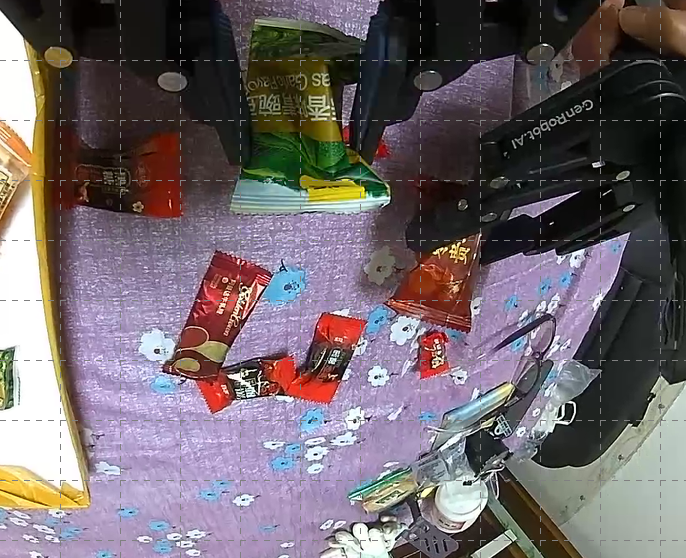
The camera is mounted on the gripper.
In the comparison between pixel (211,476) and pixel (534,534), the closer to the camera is pixel (211,476).
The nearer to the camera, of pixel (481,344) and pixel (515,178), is pixel (515,178).
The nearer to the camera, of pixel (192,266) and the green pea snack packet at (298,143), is the green pea snack packet at (298,143).
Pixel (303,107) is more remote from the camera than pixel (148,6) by 2.2 inches.
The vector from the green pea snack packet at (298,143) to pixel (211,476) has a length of 11.8 inches.
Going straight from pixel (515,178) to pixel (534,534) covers 73.1 inches.
